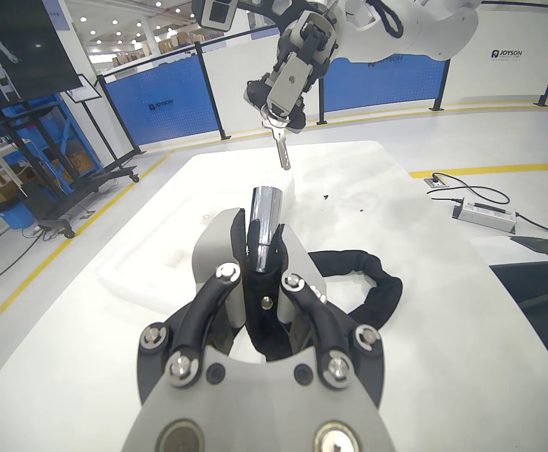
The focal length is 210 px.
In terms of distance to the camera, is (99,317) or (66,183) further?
(66,183)

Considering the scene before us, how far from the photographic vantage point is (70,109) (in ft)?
7.58

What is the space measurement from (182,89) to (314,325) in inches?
135.83

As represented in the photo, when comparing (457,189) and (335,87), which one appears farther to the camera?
(335,87)

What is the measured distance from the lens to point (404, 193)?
38.2 cm

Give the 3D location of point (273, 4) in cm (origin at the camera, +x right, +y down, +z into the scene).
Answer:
(1.2, -24.2, 20.4)

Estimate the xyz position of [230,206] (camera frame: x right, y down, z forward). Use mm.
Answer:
(-56, -41, 367)

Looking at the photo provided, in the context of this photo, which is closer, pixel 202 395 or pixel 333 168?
pixel 202 395

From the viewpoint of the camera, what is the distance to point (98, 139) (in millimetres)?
2714

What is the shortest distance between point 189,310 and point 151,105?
371.6 centimetres

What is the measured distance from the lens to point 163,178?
234.1 centimetres

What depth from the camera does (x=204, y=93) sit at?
2.71 metres

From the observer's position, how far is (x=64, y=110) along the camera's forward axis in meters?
2.16

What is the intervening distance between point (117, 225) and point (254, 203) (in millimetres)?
2023

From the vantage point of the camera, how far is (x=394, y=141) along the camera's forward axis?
2.00 meters

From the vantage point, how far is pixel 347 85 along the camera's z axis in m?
2.48

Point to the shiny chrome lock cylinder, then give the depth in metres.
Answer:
(263, 205), 0.121 metres

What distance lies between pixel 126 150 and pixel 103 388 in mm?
3976
